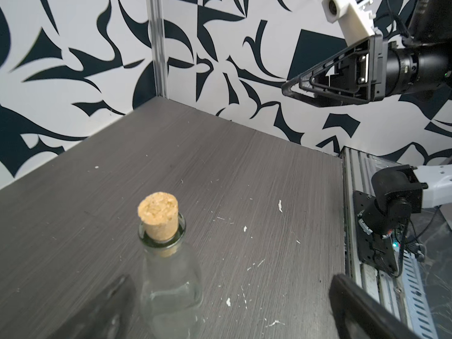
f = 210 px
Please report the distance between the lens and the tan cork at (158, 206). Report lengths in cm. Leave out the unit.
13.7
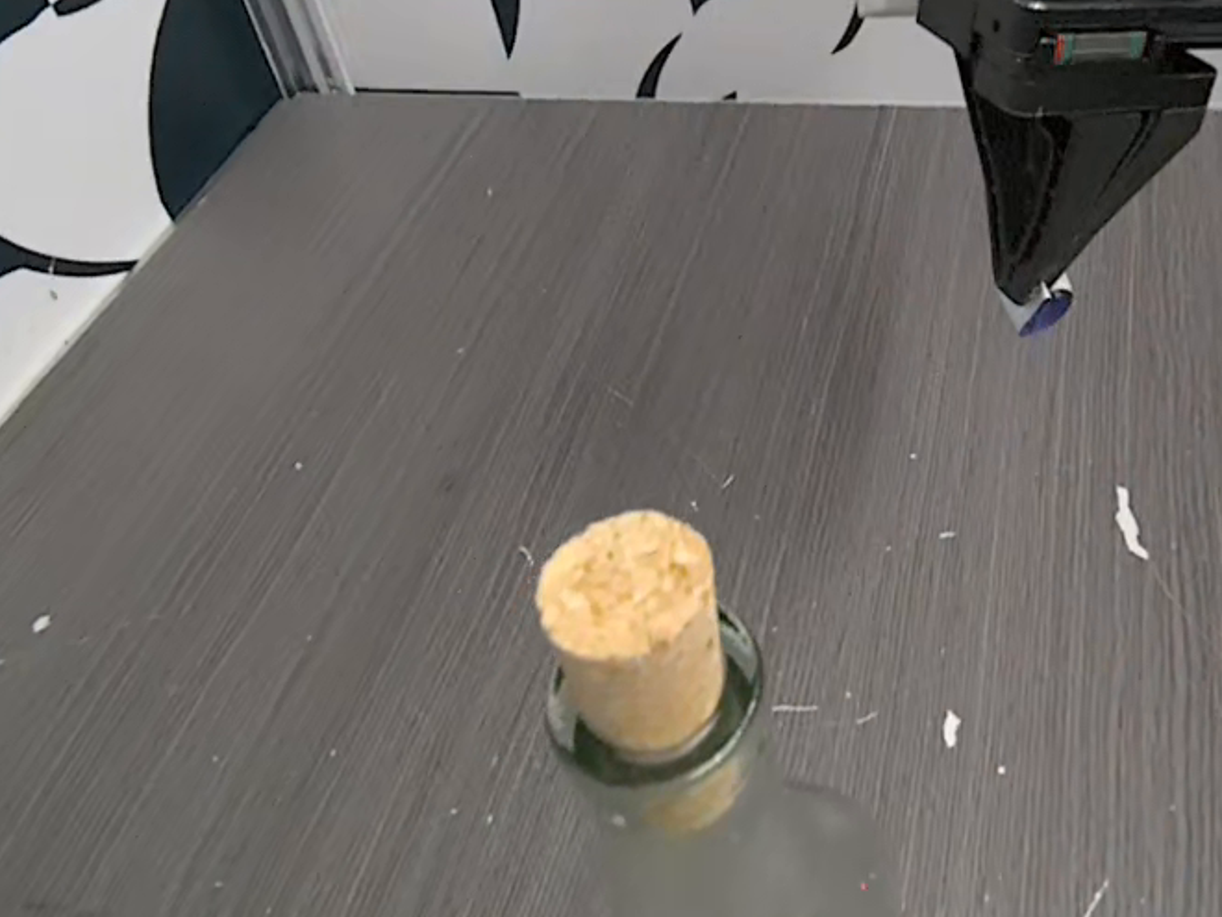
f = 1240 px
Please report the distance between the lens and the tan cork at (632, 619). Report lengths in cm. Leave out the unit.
14.8
